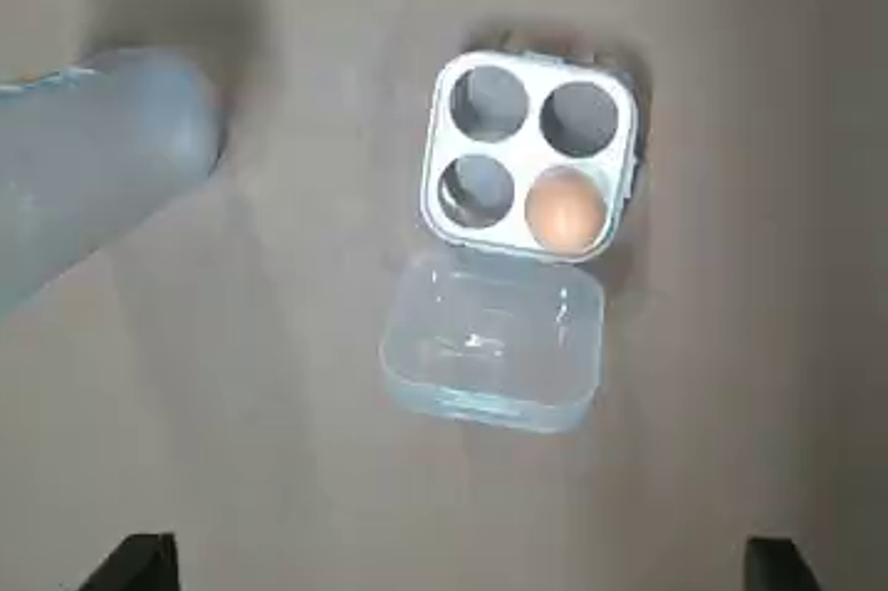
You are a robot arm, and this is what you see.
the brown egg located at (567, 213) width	4 centimeters
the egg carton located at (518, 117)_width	11 centimeters
